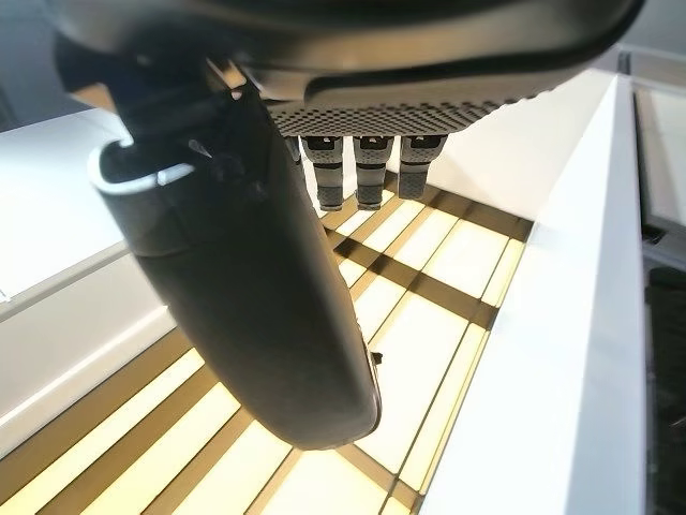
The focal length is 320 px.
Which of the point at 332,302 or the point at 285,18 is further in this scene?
the point at 332,302

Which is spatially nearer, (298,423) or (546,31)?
(546,31)

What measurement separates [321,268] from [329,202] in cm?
12.2

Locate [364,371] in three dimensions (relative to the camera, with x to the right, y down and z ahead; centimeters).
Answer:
(0.6, 2.7, 8.6)

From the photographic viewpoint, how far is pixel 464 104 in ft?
0.231

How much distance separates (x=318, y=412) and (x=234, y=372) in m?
0.022

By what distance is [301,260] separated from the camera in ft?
0.206

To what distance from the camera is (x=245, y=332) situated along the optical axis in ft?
0.212

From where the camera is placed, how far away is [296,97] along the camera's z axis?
63mm

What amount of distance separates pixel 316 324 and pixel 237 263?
0.87 inches

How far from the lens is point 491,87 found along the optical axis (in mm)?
60

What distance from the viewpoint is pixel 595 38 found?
0.048 metres

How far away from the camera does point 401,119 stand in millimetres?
83

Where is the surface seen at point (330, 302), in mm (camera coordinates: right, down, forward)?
(-3, 7, 70)

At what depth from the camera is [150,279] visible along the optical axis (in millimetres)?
60

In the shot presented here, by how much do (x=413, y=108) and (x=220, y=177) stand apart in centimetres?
4.8

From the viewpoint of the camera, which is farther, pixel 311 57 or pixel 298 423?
pixel 298 423

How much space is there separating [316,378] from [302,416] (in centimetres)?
1.5

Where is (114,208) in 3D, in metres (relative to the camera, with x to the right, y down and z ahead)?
(-0.037, -0.010, 0.053)

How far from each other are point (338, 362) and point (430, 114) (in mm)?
62

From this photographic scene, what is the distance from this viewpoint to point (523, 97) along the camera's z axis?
0.210 feet
